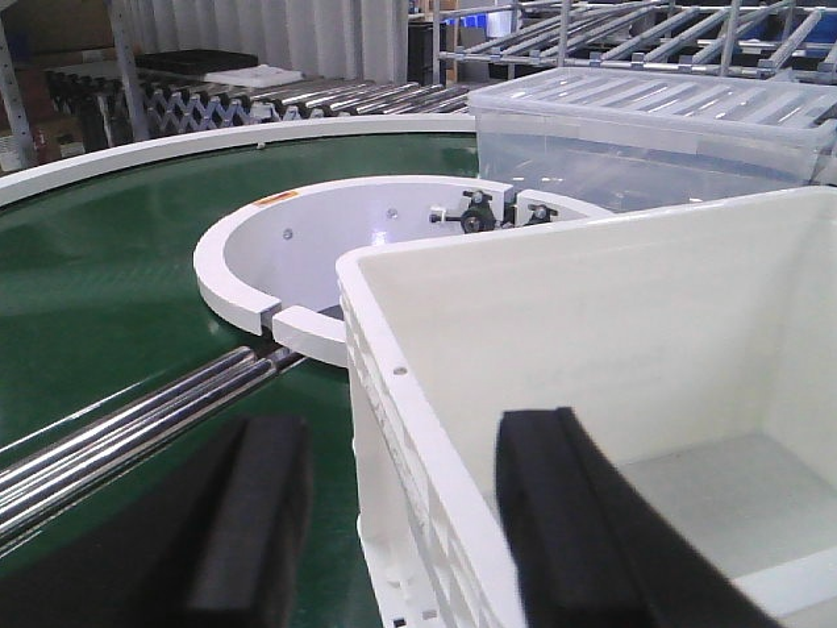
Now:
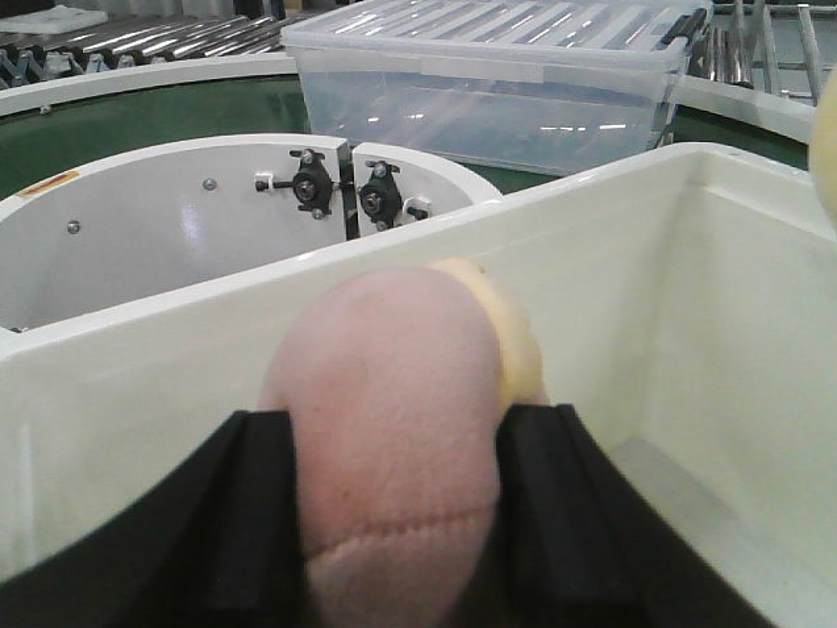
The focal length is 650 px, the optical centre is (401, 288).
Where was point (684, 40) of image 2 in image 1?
[836, 122]
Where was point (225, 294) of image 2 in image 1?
[482, 241]
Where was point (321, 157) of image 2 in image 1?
[489, 198]
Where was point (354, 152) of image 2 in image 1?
[519, 195]
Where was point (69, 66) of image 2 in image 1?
[269, 114]
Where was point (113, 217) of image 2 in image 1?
[317, 231]
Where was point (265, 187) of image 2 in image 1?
[437, 219]
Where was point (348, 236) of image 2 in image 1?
hidden
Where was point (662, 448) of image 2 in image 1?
[781, 436]
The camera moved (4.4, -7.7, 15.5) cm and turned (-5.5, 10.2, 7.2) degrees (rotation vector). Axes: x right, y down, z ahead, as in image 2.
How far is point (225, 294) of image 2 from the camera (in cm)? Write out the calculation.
Match in image 1: (482, 241)
Lens distortion: small
Without the rotation = (482, 241) rotated by (5.5, -10.2, -7.2) degrees = (356, 175)
Parallax in x = 356 - 225 = 131 px
Pixels from centre = 356 - 401 = -45 px
Depth = (focal length × move right - pixels from centre × move ahead) / parallax = (650 × 4.4 - (-45) × 15.5) / 131 = (2860 - (-697.5)) / 131 = 3557.5 / 131 = 27.2 cm
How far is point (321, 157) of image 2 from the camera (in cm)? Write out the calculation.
Match in image 1: (489, 198)
Lens distortion: small
Without the rotation = (489, 198) rotated by (5.5, -10.2, -7.2) degrees = (357, 131)
Parallax in x = 357 - 321 = 36 px
Pixels from centre = 357 - 401 = -44 px
Depth = (focal length × move right - pixels from centre × move ahead) / parallax = (650 × 4.4 - (-44) × 15.5) / 36 = (2860 - (-682)) / 36 = 3542 / 36 = 98.4 cm
